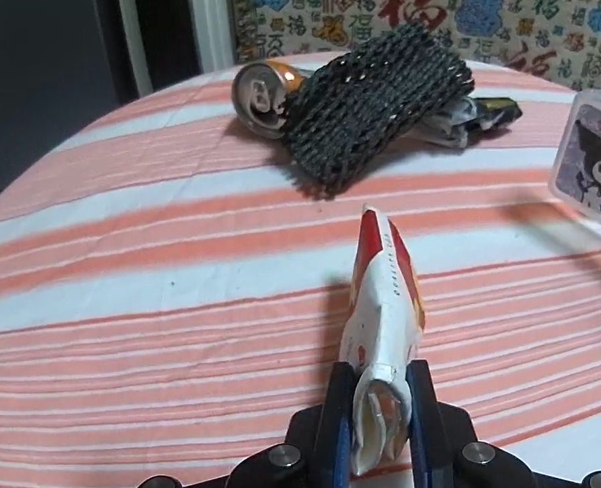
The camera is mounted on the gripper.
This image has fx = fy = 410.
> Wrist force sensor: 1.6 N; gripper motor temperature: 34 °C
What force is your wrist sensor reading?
1.6 N
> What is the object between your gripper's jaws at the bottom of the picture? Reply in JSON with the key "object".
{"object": "crumpled paper packet"}
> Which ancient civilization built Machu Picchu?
Machu Picchu was built by the Inca civilization.
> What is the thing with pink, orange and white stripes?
It is a striped tablecloth covering the table.
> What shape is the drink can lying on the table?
The drink can is cylindrical.
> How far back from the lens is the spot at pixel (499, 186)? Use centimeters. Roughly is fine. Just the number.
22
